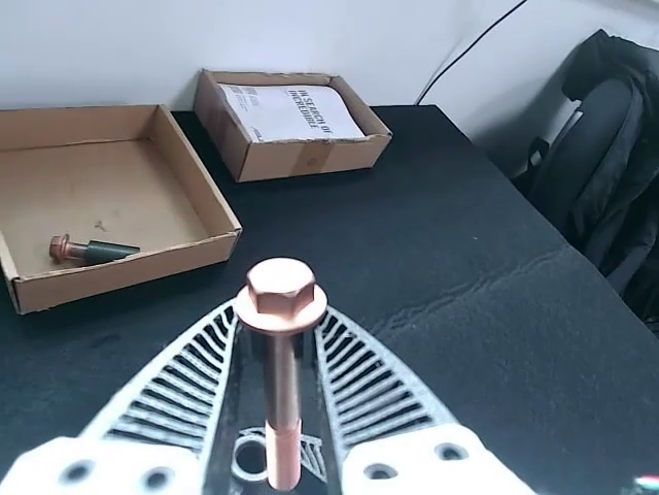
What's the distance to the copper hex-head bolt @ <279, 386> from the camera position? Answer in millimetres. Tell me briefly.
About 124 millimeters from the camera.
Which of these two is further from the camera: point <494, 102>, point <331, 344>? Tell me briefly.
Point <494, 102> is the more distant one.
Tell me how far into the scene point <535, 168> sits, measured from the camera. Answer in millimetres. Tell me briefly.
Looks like 860 millimeters.
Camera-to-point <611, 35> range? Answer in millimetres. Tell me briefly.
Depth: 813 millimeters.
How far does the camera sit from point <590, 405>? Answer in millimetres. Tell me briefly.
435 millimeters, roughly.
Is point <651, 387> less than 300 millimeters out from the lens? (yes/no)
No
